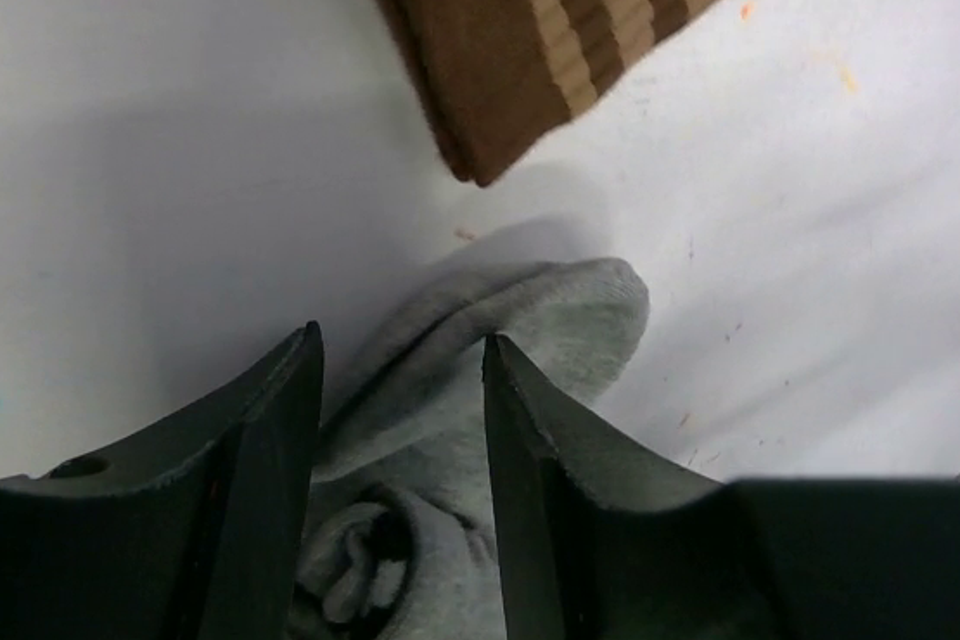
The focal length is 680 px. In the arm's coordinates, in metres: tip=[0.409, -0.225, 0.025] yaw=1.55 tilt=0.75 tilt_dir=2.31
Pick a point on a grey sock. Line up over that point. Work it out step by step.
Grey sock: at (395, 594)
Where the gripper would land: (370, 319)
Offset right in the picture ≈ -0.013 m, after correcting for the viewing angle (in raw pixels, the point is right of the landing spot)
Offset up in the picture ≈ -0.051 m
Picture right, in the arm's axes = (cos(yaw), sin(yaw)) = (cos(1.55), sin(1.55)) = (0.021, 1.000)
Picture up, in the arm's axes = (-sin(yaw), cos(yaw)) = (-1.000, 0.021)
Move = offset right × picture right + offset up × picture up = -0.013 × (0.021, 1.000) + (-0.051) × (-1.000, 0.021) = (0.051, -0.014) m
Goal = tip + move = (0.409, -0.225) + (0.051, -0.014) = (0.460, -0.239) m
Length of the move = √(0.051² + (-0.014)²) = 0.053 m
Lined up to begin with (within 0.02 m)? 0.053 ≥ 0.02, so no
